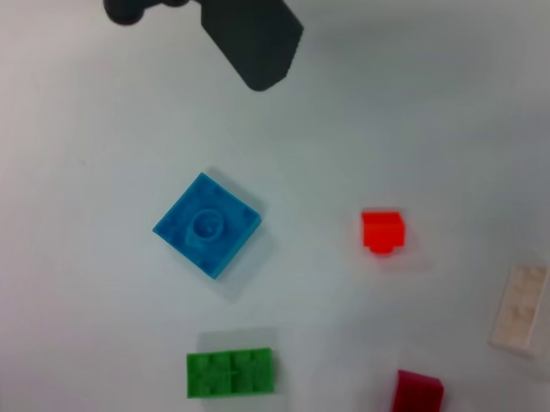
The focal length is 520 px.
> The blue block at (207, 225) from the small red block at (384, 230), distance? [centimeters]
7.0 centimeters
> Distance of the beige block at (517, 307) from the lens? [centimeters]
19.1 centimeters
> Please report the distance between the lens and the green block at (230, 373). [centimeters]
19.1 centimeters
